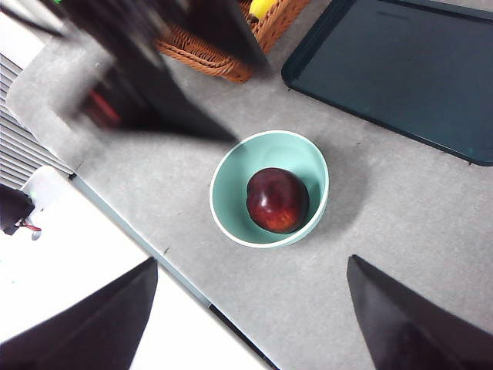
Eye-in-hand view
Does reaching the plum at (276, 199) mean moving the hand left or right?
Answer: Right, no doubt.
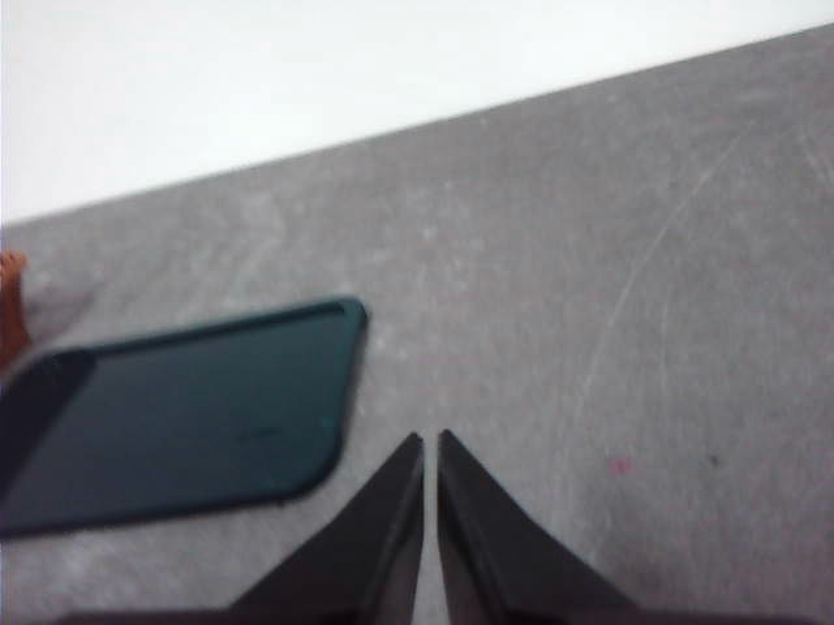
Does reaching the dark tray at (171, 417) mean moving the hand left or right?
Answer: Left, no doubt.
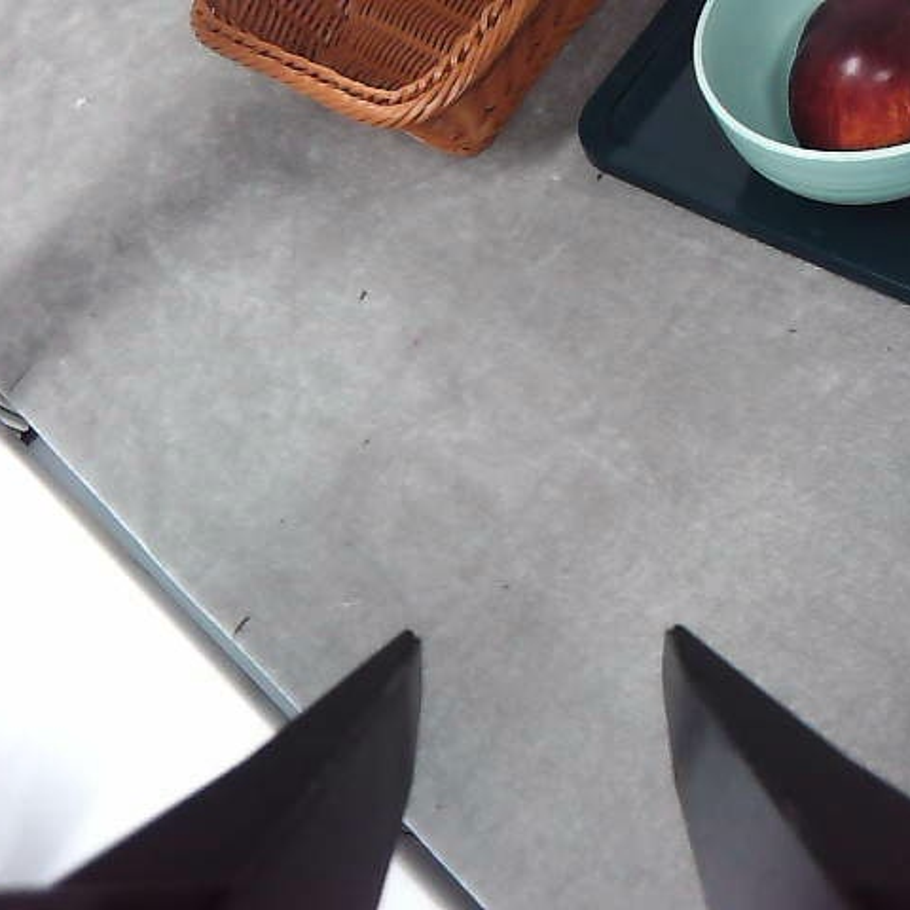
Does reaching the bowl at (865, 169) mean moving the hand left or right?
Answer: Right, no doubt.
